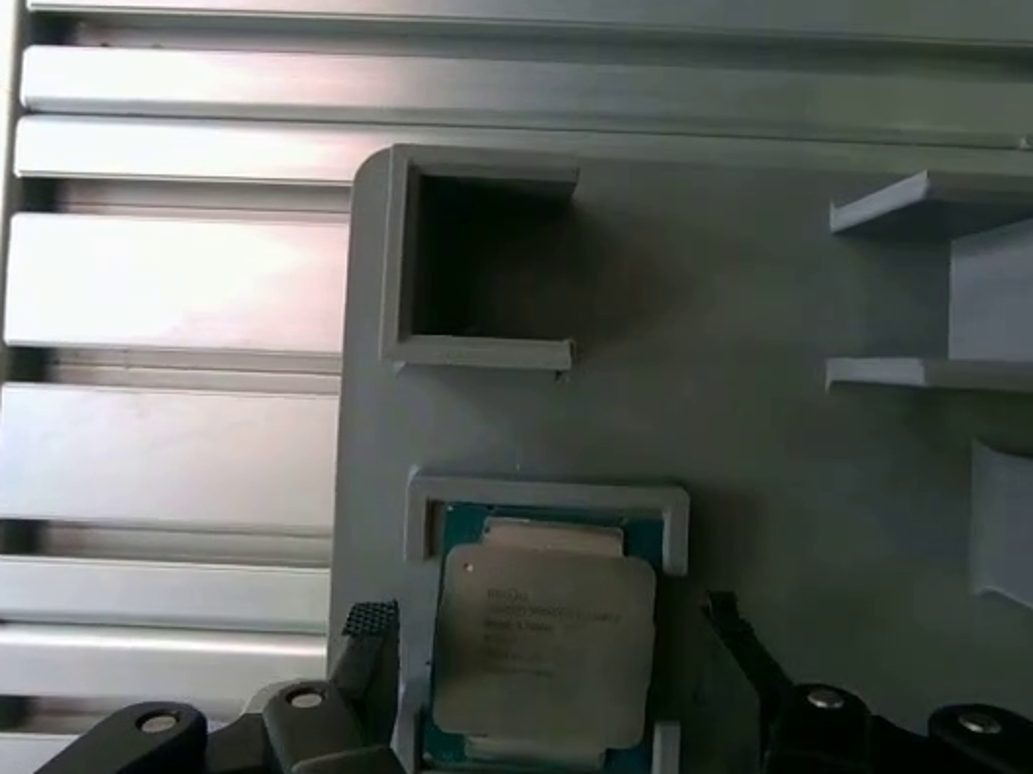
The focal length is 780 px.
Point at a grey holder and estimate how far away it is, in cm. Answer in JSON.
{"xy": [1002, 289], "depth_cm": 15.5}
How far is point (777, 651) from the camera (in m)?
0.17
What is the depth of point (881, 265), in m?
0.17
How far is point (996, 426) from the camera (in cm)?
17.2
